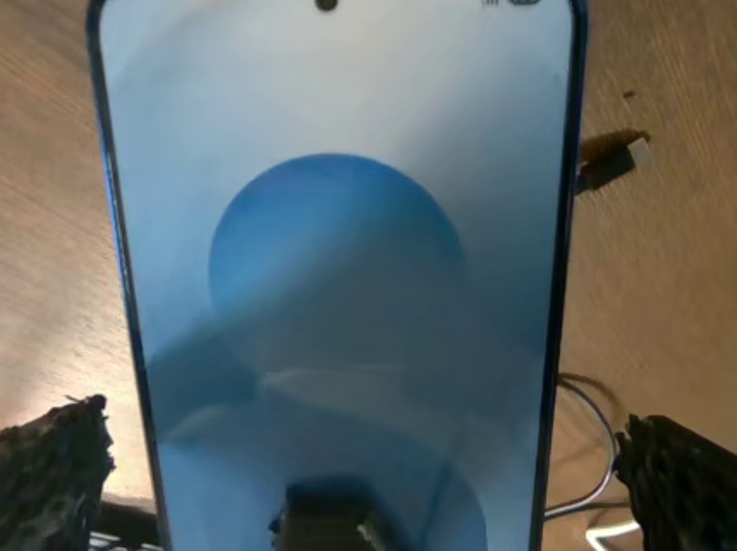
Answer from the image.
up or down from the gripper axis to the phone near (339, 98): up
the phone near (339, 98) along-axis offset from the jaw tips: 0.9 cm
